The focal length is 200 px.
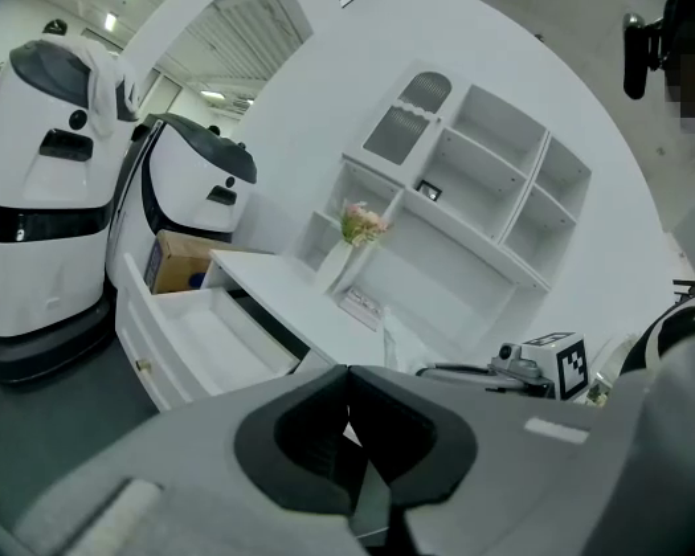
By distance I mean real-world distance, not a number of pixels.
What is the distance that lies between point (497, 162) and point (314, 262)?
0.987m

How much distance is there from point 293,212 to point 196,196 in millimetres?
546

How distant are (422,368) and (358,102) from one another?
1.411 m

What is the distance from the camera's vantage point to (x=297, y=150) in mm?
1104

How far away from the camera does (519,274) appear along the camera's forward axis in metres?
0.689

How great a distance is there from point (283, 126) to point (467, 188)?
122.3 centimetres

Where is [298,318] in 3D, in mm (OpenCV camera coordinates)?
(-122, 101, 488)

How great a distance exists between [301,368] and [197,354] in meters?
0.269

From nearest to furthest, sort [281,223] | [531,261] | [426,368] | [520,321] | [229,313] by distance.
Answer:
[426,368]
[229,313]
[520,321]
[531,261]
[281,223]

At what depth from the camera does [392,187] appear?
74.5 cm

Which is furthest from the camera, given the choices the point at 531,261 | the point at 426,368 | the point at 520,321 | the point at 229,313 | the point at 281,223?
the point at 281,223

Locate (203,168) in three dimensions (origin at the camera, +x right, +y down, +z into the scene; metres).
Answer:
(-0.590, -0.440, 0.645)

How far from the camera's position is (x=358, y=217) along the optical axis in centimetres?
64.3

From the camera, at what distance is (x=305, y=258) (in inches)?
40.56

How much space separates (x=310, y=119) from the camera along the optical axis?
1.068m

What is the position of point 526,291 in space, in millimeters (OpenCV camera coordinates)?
(829, 72, 745)

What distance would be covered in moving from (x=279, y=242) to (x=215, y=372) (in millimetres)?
871

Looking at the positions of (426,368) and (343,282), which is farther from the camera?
(343,282)

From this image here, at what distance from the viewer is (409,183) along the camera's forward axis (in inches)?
28.06

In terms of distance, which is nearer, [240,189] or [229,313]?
[229,313]

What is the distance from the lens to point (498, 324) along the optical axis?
840 millimetres

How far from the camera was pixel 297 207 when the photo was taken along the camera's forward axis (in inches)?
44.18

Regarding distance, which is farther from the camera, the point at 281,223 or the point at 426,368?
the point at 281,223
